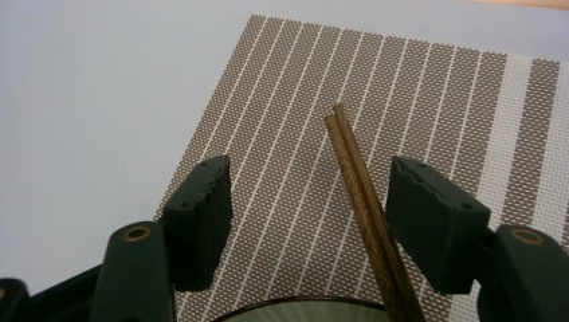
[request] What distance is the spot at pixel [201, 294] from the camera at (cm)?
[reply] 14.4 cm
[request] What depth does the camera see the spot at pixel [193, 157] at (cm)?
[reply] 17.0 cm
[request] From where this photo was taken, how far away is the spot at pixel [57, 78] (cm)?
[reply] 21.5 cm
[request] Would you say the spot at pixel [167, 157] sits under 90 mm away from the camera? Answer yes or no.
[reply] no
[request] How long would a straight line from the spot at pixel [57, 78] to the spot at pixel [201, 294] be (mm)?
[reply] 195 mm
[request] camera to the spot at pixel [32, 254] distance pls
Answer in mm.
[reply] 172 mm
